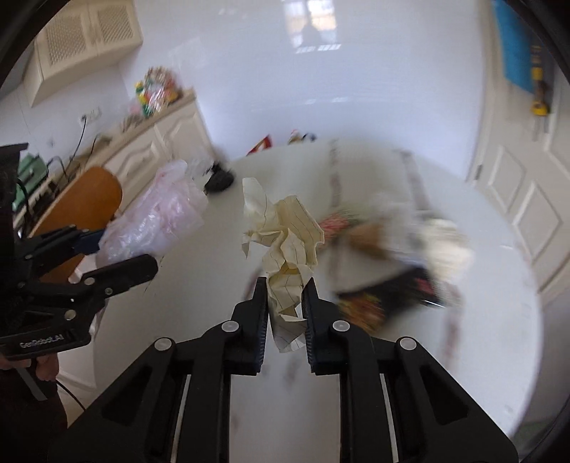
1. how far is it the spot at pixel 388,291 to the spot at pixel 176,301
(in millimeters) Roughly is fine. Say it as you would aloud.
two hundred one millimetres
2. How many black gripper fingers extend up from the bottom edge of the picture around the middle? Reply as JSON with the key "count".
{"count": 2}
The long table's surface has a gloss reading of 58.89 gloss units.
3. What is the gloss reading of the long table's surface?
58.89 gloss units
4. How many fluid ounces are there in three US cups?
There are 24 US fluid ounces in three US cups.
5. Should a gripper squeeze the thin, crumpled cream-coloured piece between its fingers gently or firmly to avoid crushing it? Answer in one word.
Gently
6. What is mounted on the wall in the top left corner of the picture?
It is a white cabinet.
